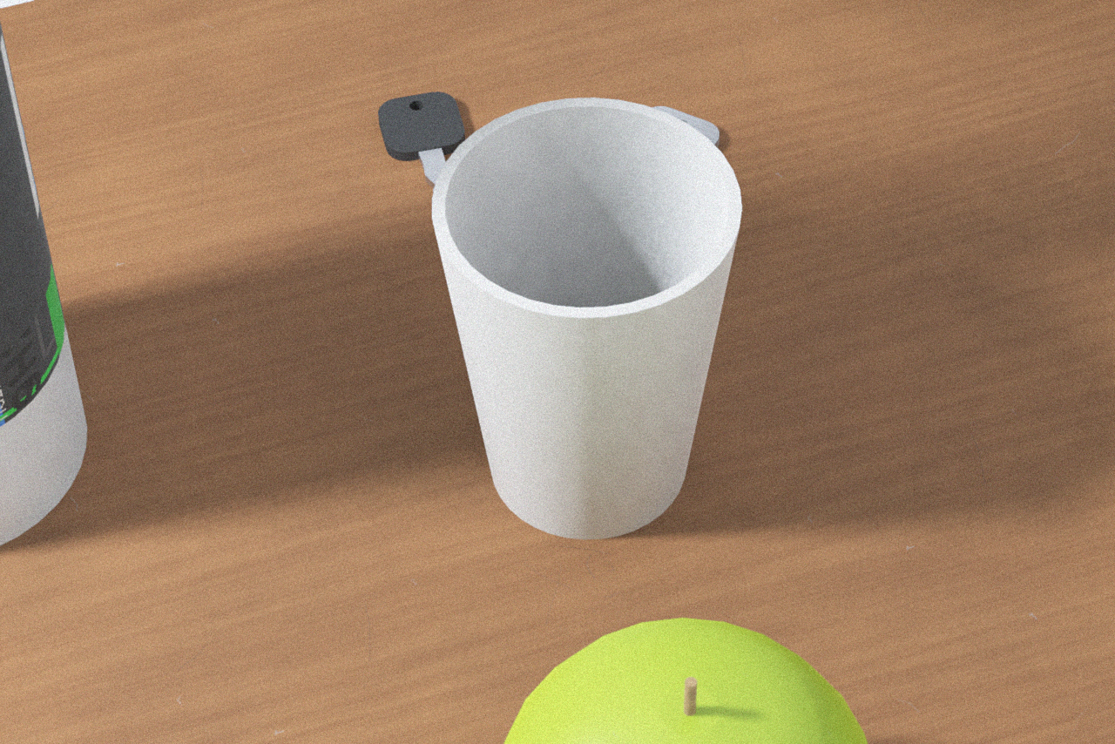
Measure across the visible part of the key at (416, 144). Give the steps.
Real size: about 2.2 cm
Opposite edges: (388, 153), (463, 131)
Apparent size = sqrt((463 - 388)^2 + (153 - 131)^2) = 78 px
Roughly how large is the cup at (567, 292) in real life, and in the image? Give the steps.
Real size: about 10.7 cm
Opposite edges: (519, 516), (610, 99)
Apparent size = sqrt((610 - 519)^2 + (516 - 99)^2) = 427 px
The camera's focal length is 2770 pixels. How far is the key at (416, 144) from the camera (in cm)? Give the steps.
Distance = focal length * real size / apparent size = 2770 * 2.2 / 78 = 78.1 cm
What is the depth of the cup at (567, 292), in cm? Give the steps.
Distance = focal length * real size / apparent size = 2770 * 10.7 / 427 = 69.4 cm
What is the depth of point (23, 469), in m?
0.676
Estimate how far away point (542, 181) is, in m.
0.667
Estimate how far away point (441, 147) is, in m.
0.775
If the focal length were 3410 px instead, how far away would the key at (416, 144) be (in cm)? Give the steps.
Distance = focal length * real size / apparent size = 3410 * 2.2 / 78 = 96.2 cm
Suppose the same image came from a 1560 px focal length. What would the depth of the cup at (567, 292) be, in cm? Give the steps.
Distance = focal length * real size / apparent size = 1560 * 10.7 / 427 = 39.1 cm
